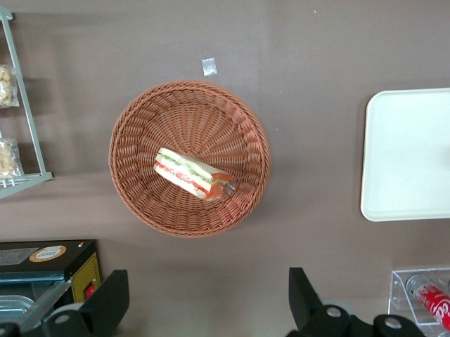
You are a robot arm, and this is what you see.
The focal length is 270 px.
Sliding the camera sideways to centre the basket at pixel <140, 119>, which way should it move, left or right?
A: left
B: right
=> A
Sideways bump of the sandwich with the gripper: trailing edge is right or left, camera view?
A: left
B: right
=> B
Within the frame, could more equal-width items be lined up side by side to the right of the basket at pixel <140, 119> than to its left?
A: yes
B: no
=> A
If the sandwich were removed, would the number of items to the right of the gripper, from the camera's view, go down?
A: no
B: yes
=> A
